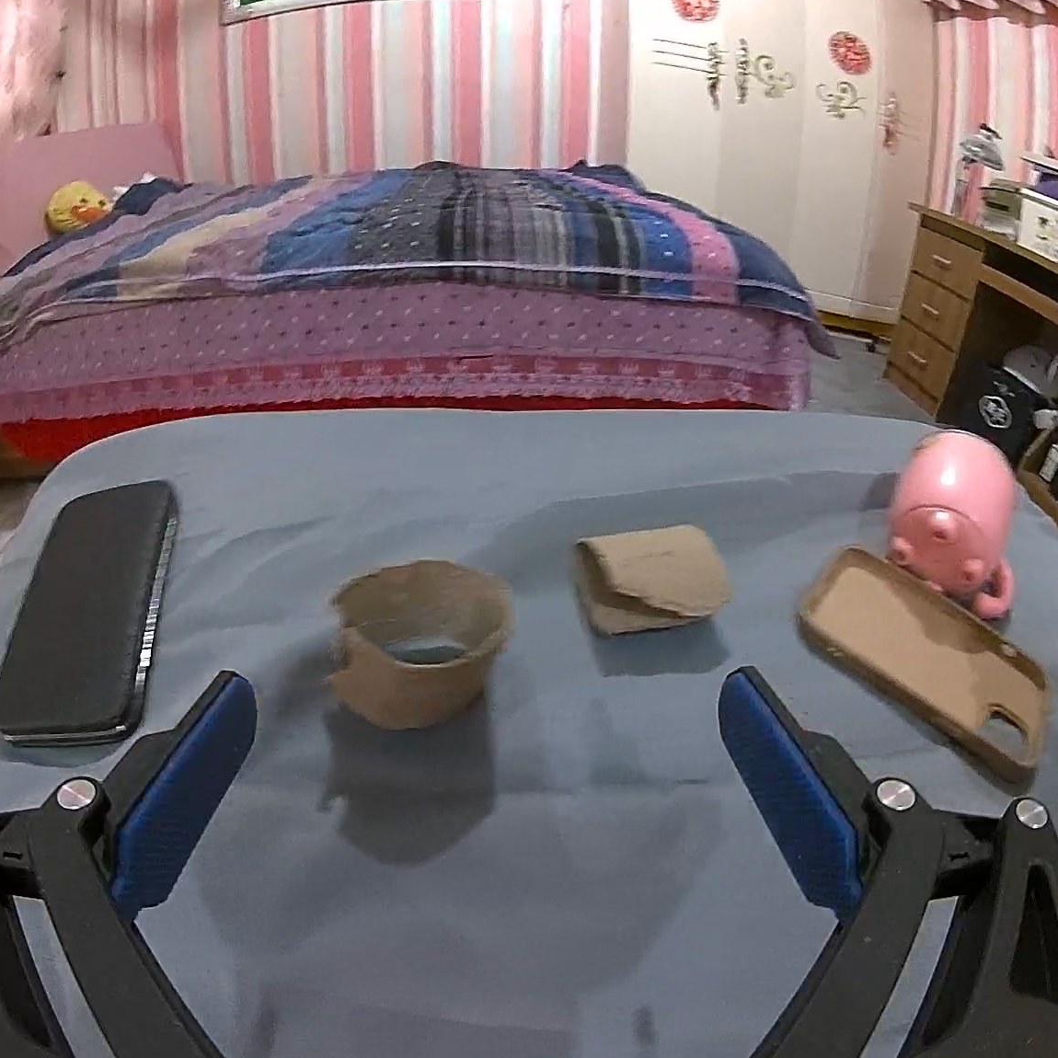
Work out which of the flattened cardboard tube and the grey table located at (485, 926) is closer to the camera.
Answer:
The grey table is the nearer one.
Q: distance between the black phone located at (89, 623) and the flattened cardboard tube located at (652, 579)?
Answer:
It comes to 9.4 inches.
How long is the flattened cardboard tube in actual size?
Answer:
About 2.5 inches, I think.
